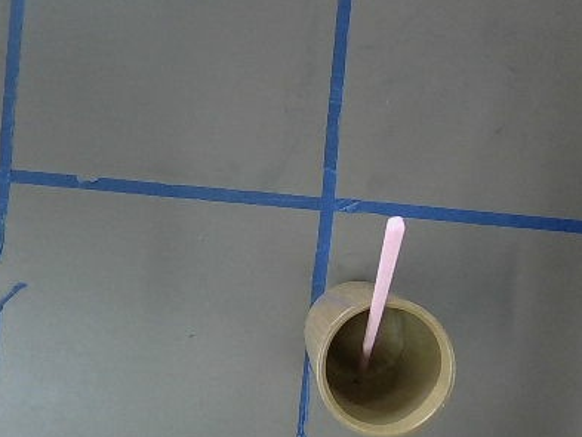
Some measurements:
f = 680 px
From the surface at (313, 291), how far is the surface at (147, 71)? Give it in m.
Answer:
About 0.209 meters apart.
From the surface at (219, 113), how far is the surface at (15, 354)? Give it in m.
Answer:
About 0.244 meters apart.
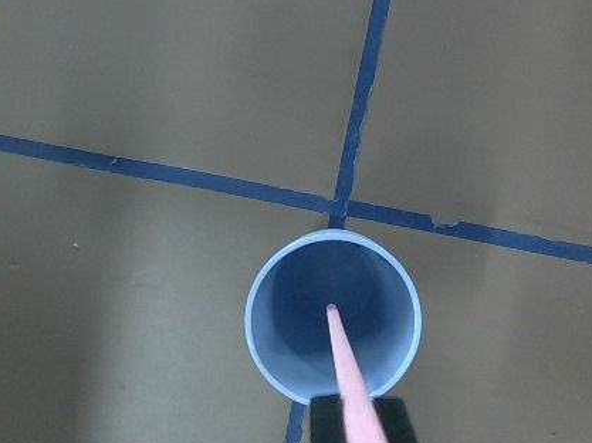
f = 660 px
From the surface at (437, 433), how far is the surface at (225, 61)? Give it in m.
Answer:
About 0.260 meters apart.
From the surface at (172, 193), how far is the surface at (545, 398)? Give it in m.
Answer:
About 0.257 meters apart.
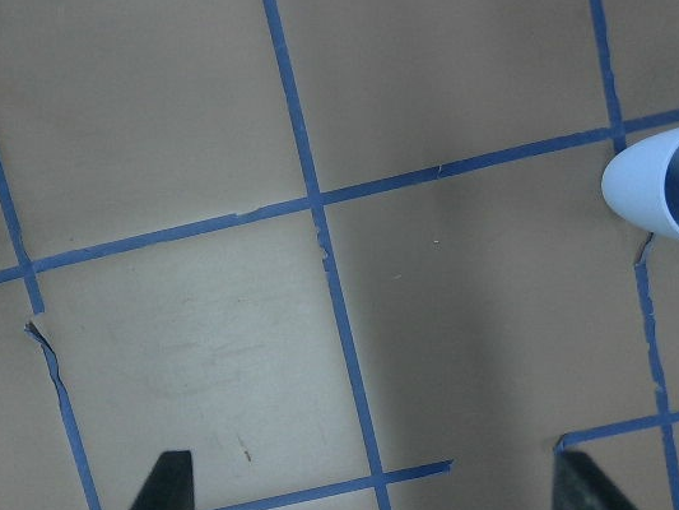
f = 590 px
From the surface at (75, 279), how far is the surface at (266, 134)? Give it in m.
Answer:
About 0.196 meters apart.
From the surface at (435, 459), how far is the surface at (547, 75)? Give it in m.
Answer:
About 0.323 meters apart.
